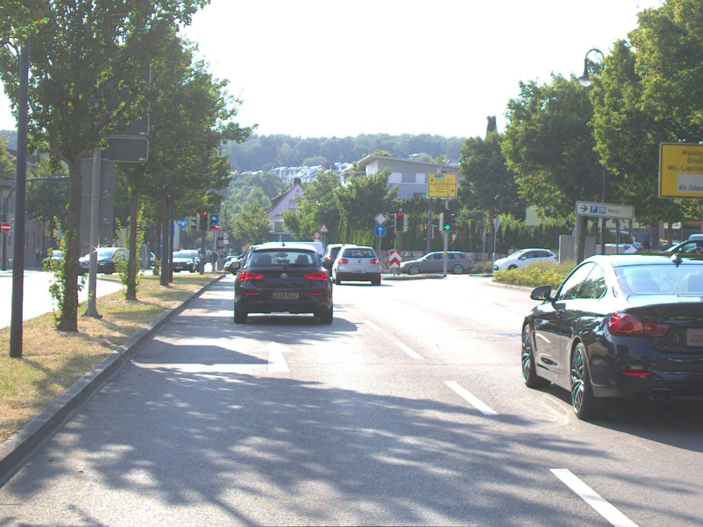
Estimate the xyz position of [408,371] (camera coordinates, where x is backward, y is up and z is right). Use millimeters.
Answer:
(-17501, -1244, 663)

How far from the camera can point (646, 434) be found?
38.9ft

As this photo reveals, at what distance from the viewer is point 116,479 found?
9.41 m

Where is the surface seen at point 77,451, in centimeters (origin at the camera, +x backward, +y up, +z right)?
(-1061, -132, -193)

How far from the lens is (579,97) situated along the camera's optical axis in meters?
51.5

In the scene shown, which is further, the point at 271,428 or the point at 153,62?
the point at 153,62

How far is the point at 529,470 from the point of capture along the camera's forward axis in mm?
10036

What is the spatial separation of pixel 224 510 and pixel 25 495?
130cm

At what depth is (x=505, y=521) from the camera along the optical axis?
26.8 feet

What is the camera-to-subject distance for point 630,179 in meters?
50.0

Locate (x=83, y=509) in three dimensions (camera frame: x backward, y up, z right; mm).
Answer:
(-8391, -1361, -1496)

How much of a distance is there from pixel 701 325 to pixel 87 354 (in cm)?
879

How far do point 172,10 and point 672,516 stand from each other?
50.4 feet

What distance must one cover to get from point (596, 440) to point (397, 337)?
12.1 m

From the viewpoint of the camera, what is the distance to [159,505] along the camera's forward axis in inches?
335

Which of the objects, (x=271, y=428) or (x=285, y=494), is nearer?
(x=285, y=494)

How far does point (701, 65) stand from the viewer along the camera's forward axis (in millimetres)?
30659

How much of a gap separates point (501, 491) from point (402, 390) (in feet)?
19.6

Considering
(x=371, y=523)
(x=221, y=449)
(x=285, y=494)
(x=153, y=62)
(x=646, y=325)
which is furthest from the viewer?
(x=153, y=62)

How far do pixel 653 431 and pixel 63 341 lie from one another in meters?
9.65

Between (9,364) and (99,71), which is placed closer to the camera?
(9,364)

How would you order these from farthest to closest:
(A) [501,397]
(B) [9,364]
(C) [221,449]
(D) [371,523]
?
(B) [9,364] → (A) [501,397] → (C) [221,449] → (D) [371,523]

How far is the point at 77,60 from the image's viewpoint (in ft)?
67.7
